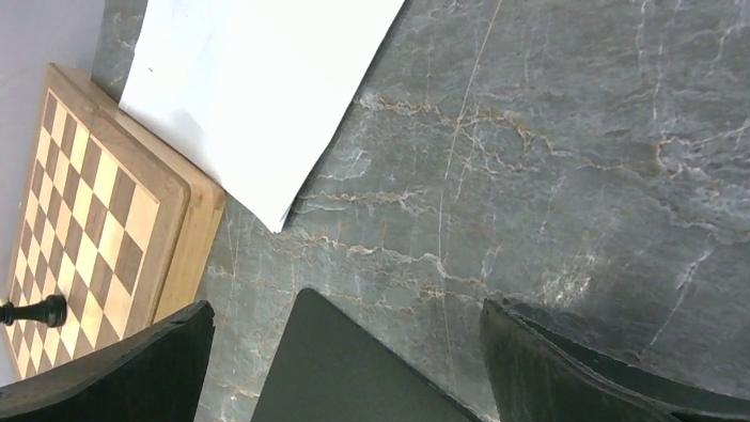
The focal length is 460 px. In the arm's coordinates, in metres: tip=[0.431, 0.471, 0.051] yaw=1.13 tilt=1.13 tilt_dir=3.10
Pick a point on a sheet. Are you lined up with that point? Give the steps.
Sheet: at (248, 69)
Going straight down, the gripper lands at: (404, 310)
Gap right in the image ≈ -0.094 m
Gap up in the image ≈ 0.126 m
Image right, in the arm's axes = (cos(yaw), sin(yaw)) = (cos(1.13), sin(1.13)) = (0.427, 0.904)
Image up, in the arm's axes = (-sin(yaw), cos(yaw)) = (-0.904, 0.427)
Move = gap right * image right + gap up * image up = -0.094 * (0.427, 0.904) + 0.126 * (-0.904, 0.427) = (-0.154, -0.031) m
New position = tip + move = (0.431, 0.471) + (-0.154, -0.031) = (0.277, 0.440) m
Length of the move = sqrt((-0.154)^2 + (-0.031)^2) = 0.157 m
Lined up (within 0.02 m)? 0.157 >= 0.02, so no
